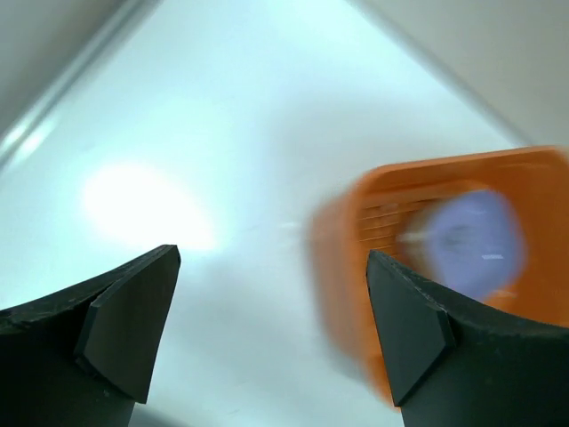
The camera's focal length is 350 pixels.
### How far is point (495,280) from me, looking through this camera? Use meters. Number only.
0.521

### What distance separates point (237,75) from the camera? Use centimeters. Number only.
52.1

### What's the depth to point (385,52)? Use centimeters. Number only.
60.3

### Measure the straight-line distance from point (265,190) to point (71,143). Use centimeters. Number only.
26.2

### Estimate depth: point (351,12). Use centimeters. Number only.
59.0

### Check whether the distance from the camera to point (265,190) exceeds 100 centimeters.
No.

